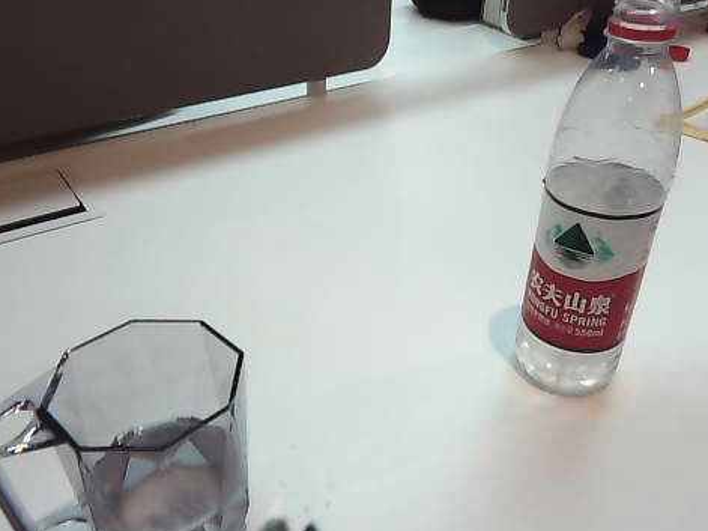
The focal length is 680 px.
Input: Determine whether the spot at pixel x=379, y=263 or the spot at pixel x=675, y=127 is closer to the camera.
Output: the spot at pixel x=675, y=127
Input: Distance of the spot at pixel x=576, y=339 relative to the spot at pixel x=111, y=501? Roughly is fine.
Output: 10 in
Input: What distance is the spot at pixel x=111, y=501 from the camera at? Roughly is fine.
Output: 11 in
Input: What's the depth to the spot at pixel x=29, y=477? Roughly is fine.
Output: 15 in
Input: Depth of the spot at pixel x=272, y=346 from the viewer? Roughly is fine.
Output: 18 in
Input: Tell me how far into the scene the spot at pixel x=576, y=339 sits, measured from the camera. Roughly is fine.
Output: 16 in
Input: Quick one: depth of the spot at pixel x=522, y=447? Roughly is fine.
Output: 15 in
